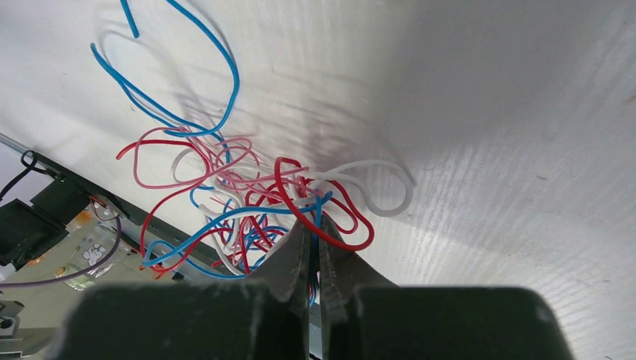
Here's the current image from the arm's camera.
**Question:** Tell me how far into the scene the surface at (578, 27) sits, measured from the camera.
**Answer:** Roughly 0.063 meters.

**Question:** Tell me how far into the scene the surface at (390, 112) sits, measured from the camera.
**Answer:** Roughly 0.103 meters.

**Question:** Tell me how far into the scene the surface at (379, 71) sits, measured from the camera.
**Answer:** Roughly 0.093 meters.

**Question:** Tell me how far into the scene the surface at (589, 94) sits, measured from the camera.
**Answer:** Roughly 0.071 meters.

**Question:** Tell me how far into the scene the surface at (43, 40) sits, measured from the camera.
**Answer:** Roughly 0.187 meters.

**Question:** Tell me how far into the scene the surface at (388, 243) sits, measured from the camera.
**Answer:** Roughly 0.170 meters.

